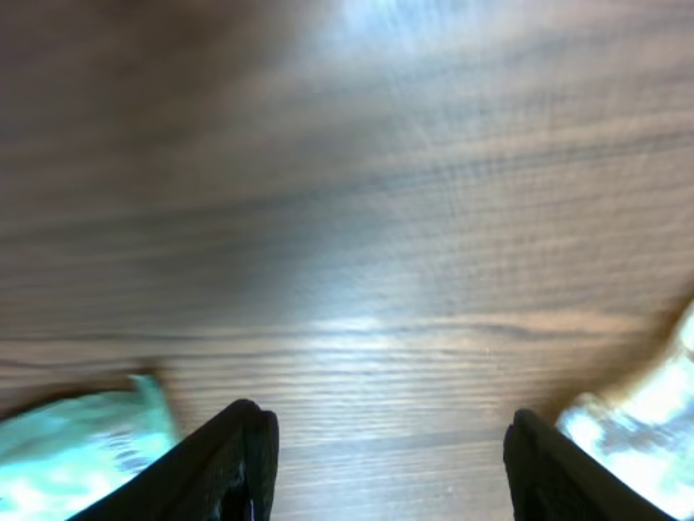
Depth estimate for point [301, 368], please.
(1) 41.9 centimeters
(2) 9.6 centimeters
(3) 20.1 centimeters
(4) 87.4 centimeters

3

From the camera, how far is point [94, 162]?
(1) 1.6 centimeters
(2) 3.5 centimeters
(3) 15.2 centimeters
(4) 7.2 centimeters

3

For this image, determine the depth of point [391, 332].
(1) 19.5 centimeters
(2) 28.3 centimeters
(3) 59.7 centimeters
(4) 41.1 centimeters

1

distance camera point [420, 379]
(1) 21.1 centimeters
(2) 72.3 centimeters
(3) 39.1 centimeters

1

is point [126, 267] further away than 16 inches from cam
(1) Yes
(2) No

2

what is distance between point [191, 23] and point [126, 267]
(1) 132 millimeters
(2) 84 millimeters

2

